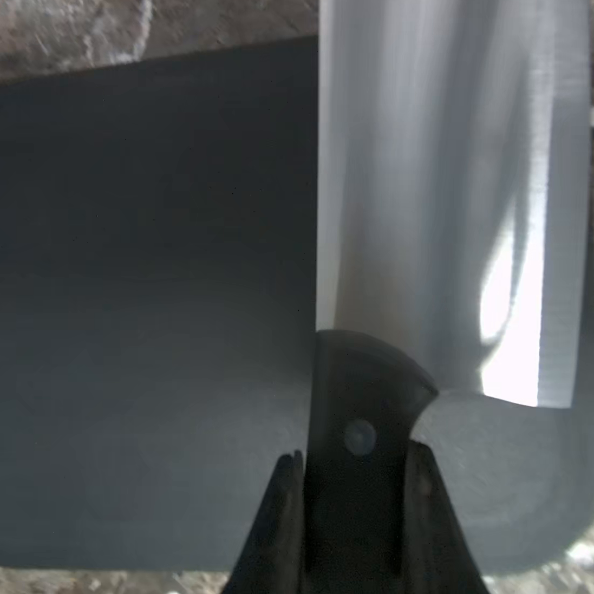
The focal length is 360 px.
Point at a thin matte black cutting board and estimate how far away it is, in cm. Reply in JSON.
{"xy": [109, 195], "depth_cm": 16.6}
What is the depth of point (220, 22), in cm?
16.0
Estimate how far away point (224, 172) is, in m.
0.16
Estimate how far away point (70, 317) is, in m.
0.17
